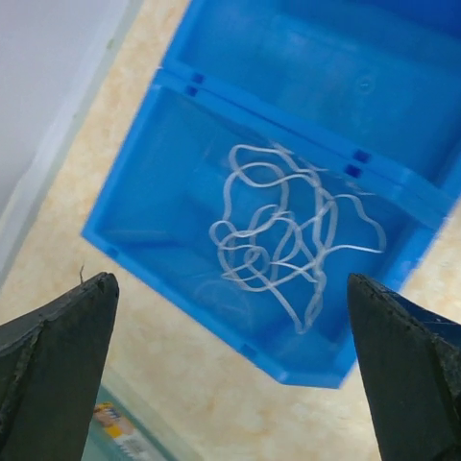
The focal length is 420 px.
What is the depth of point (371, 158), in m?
0.262
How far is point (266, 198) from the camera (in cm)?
39.5
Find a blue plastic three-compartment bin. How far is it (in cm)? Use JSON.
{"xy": [377, 84], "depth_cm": 36.5}
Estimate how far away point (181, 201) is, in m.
0.426
